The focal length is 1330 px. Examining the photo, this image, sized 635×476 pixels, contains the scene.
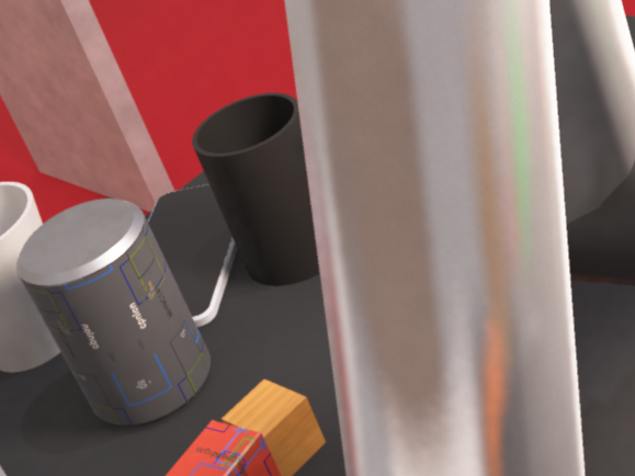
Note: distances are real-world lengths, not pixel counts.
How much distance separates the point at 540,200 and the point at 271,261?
508 mm

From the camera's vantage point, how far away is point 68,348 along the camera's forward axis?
71.1cm

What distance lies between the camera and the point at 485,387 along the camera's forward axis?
0.297 meters

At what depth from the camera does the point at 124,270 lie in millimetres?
687

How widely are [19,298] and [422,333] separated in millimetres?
534

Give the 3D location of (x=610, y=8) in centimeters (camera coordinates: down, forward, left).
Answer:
(-6.5, 38.3, -8.3)

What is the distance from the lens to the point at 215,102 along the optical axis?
2.970 meters

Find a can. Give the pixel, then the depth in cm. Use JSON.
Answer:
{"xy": [115, 312], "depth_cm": 69.2}

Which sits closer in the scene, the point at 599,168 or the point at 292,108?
the point at 599,168

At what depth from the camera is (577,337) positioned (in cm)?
68.5

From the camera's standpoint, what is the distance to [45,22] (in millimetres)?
2470

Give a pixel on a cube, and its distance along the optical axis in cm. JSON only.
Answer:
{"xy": [280, 425], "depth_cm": 65.4}

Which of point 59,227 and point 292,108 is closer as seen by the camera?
point 59,227

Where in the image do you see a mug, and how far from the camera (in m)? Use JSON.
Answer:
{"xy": [262, 185], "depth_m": 0.765}

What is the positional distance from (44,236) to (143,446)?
127mm

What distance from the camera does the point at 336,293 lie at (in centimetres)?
30.6

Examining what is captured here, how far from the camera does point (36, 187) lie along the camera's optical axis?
2.916m

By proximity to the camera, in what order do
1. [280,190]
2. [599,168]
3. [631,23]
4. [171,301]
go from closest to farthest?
1. [599,168]
2. [171,301]
3. [280,190]
4. [631,23]

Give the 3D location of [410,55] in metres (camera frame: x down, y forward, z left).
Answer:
(-0.038, 0.277, -0.019)

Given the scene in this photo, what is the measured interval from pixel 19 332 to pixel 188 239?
13.1cm
